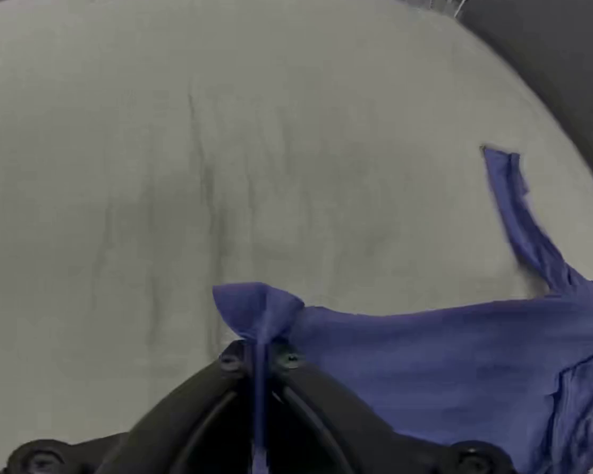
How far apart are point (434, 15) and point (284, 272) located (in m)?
1.268

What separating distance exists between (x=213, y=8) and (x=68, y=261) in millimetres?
618

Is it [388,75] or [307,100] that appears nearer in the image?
[307,100]

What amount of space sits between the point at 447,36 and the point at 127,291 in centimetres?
113.9

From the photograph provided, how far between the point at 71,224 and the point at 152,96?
0.218 m

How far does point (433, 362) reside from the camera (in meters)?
0.202

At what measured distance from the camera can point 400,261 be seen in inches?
13.05

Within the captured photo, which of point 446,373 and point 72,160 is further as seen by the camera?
point 72,160

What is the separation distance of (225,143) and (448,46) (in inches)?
32.98

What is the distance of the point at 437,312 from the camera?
311 millimetres

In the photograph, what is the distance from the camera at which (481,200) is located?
42.0 cm

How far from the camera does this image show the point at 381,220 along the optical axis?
1.154 ft

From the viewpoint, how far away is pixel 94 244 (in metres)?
0.252

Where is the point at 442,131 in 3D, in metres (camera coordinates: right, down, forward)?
(0.264, -0.178, 0.480)

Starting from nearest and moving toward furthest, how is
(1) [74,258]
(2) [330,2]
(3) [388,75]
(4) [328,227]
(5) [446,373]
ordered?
(5) [446,373]
(1) [74,258]
(4) [328,227]
(3) [388,75]
(2) [330,2]

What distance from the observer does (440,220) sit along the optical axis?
0.377 m

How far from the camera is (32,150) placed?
273 mm

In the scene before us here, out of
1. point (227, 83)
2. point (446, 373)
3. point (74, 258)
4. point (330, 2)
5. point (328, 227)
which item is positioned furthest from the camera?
point (330, 2)

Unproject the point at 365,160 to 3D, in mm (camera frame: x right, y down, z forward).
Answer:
(95, -101, 392)

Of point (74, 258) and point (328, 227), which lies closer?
point (74, 258)

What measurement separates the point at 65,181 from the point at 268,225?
9.43 inches

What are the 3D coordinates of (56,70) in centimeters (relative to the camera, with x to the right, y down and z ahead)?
(-40.0, -27.9, 34.5)

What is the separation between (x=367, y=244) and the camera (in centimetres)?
33.1
